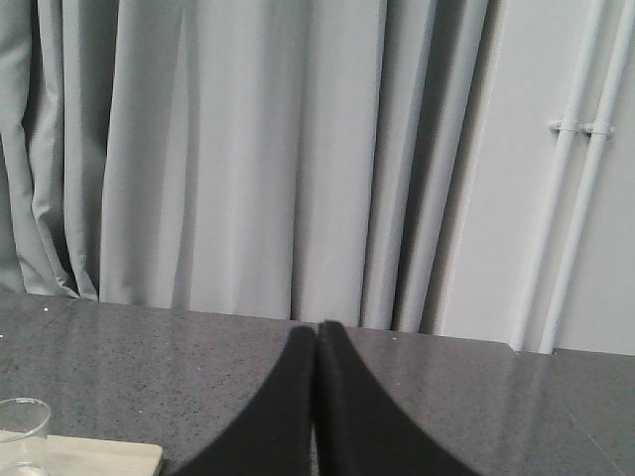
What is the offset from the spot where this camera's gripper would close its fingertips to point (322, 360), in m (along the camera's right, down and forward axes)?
(0.000, -0.006, -0.024)

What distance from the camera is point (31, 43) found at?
664 mm

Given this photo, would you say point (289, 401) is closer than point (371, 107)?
Yes

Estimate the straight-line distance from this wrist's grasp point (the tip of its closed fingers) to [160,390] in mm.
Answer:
487

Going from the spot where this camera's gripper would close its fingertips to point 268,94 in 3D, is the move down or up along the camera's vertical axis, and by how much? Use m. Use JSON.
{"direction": "up", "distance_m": 0.219}

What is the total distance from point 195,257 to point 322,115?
298 mm

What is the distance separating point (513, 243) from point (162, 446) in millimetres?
561

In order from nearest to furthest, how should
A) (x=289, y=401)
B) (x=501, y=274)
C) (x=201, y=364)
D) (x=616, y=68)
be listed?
(x=289, y=401), (x=201, y=364), (x=616, y=68), (x=501, y=274)

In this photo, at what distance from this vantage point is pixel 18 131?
26.17 inches

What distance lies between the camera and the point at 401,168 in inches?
28.06

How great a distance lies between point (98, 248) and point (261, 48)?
1.247 feet

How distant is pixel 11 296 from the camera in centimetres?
72.4

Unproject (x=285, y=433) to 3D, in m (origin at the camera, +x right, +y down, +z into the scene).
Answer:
(-0.005, 0.030, 0.070)

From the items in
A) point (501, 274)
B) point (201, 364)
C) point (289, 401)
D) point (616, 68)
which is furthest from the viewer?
point (501, 274)

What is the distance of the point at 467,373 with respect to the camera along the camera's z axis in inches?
26.59

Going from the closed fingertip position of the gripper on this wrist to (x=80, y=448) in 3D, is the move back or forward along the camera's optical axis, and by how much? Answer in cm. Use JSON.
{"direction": "forward", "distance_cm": 29.8}

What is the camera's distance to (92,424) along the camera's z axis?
1.556 ft

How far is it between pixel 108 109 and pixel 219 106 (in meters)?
0.155

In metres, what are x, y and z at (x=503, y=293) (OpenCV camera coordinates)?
(0.288, 0.103, 0.769)

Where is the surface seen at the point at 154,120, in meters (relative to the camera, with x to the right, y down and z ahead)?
(-0.241, -0.155, 0.705)

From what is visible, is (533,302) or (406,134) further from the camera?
(533,302)

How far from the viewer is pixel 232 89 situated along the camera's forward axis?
700 mm

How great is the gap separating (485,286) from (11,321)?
0.679 metres

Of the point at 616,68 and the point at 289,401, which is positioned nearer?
the point at 289,401

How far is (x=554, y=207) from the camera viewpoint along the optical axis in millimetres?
722

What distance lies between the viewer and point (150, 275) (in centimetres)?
76.2

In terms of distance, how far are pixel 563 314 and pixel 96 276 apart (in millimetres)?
729
